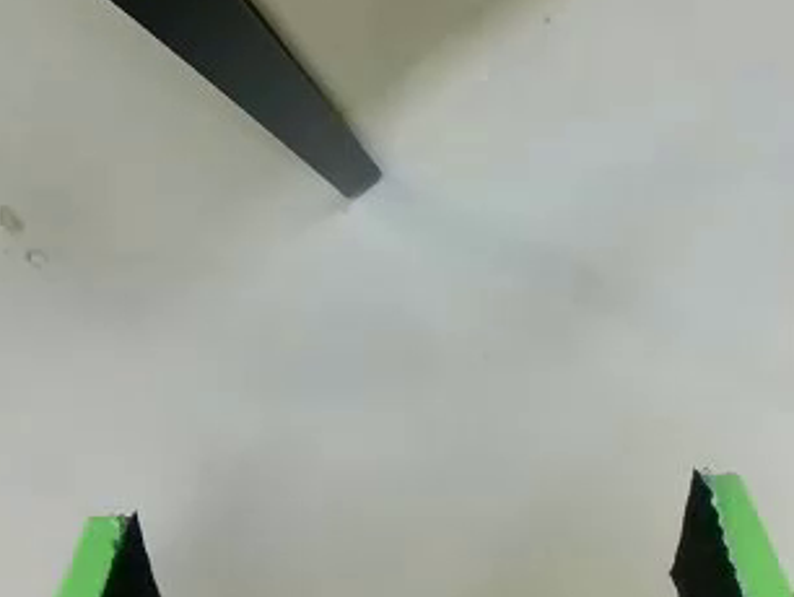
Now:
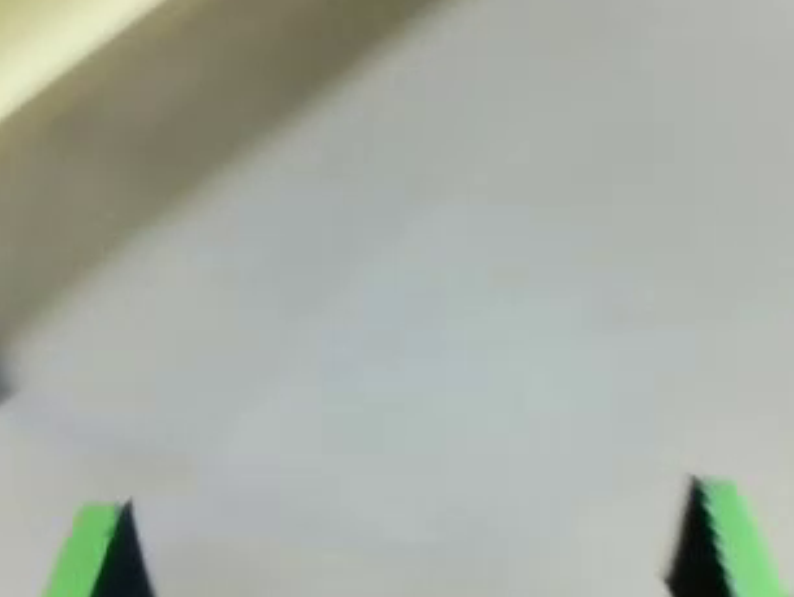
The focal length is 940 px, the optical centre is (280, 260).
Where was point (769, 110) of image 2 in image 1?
out of view
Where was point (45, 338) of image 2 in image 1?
[429, 110]
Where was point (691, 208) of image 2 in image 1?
out of view
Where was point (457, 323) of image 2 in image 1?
out of view
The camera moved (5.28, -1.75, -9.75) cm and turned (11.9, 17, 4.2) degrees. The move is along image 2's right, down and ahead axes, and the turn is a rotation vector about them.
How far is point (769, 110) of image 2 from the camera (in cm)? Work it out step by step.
In image 1: out of view, so can't triangulate
Depth: about 38.5 cm
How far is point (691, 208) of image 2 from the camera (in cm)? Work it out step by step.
In image 1: out of view, so can't triangulate
Depth: about 37.1 cm
